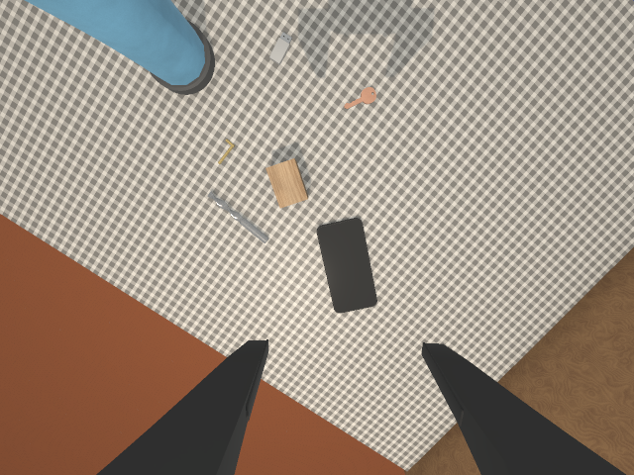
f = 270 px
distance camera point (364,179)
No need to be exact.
Somewhere near 16 inches.
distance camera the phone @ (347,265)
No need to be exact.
Somewhere near 17 inches.
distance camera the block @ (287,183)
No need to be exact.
Somewhere near 14 inches.
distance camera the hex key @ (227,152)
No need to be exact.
Somewhere near 16 inches.
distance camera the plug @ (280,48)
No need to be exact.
Somewhere near 15 inches.
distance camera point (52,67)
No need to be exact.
Somewhere near 15 inches.
